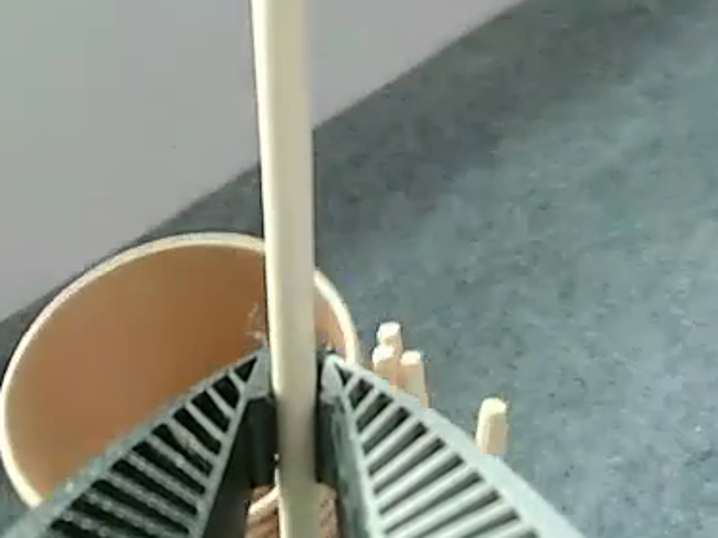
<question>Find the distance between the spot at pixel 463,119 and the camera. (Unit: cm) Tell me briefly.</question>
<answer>Depth: 51.6 centimetres.</answer>
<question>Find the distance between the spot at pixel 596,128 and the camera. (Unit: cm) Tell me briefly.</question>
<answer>Depth: 49.0 centimetres.</answer>
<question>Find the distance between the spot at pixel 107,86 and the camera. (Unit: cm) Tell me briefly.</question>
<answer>Depth: 43.0 centimetres.</answer>
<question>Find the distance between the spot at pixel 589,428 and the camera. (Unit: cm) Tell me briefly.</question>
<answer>Depth: 35.6 centimetres.</answer>
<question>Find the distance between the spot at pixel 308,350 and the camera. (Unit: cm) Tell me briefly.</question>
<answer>Depth: 12.3 centimetres.</answer>
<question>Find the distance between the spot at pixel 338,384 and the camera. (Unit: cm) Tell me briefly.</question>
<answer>Depth: 12.4 centimetres.</answer>
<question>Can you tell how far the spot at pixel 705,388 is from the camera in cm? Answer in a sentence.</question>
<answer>It's roughly 36.1 centimetres from the lens.</answer>
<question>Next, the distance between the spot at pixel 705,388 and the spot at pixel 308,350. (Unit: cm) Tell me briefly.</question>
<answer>Straight line: 28.2 centimetres.</answer>
